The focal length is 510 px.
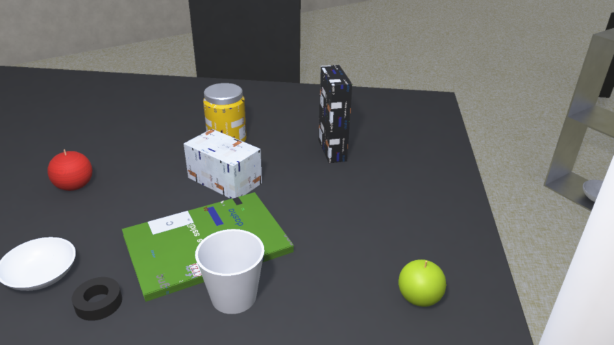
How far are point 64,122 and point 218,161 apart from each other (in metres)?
0.470

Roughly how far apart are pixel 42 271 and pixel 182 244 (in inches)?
7.86

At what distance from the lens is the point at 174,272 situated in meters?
0.732

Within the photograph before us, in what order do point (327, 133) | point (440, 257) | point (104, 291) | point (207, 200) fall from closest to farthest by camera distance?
point (104, 291), point (440, 257), point (207, 200), point (327, 133)

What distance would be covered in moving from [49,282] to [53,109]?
0.614 m

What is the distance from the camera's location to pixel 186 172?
0.972 meters

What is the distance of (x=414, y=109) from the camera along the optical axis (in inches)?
47.78

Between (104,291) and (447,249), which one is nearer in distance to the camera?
(104,291)

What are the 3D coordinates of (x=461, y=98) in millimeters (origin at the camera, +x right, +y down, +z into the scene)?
(834, -401, 2773)

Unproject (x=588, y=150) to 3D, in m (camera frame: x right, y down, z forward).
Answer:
(1.276, -0.101, 2.330)

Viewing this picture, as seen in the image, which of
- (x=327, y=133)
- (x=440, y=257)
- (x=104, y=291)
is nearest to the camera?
(x=104, y=291)

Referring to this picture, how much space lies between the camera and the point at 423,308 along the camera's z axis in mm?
702

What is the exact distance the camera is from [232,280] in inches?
25.19

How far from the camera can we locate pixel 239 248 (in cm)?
71.3

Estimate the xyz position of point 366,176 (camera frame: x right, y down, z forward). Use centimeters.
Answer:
(11.3, 0.7, 97.2)

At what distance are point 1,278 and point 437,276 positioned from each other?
0.591m

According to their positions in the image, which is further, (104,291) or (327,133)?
(327,133)

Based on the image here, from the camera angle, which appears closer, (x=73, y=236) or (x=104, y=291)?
(x=104, y=291)

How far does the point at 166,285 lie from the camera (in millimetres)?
712

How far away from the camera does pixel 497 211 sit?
1.936m

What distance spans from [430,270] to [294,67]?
173.6 centimetres

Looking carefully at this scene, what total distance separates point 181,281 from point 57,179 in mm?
329

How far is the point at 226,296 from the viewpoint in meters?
0.661
